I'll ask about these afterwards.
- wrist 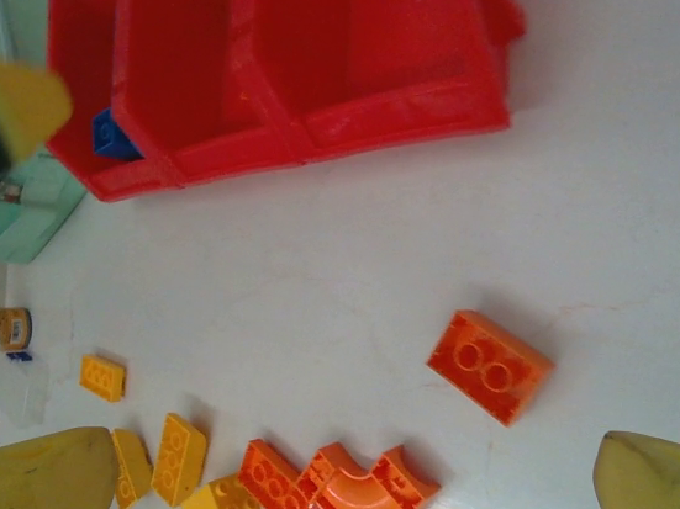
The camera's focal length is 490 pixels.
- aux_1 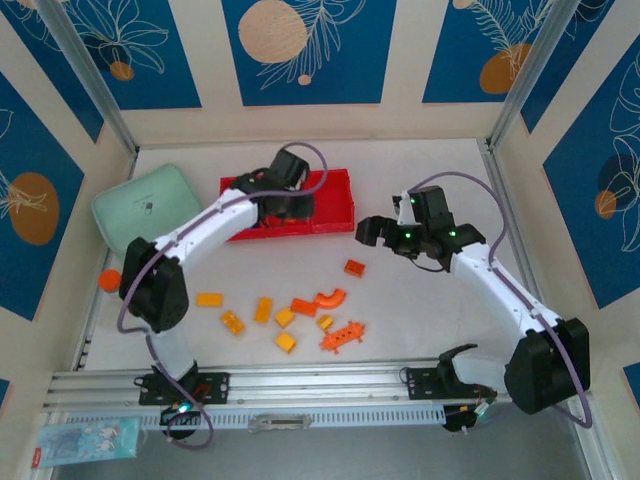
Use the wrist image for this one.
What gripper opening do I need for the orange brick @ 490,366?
3.5 centimetres
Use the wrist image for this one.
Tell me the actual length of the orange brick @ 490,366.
4.9 centimetres
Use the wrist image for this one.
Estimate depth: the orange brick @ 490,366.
21.9 centimetres
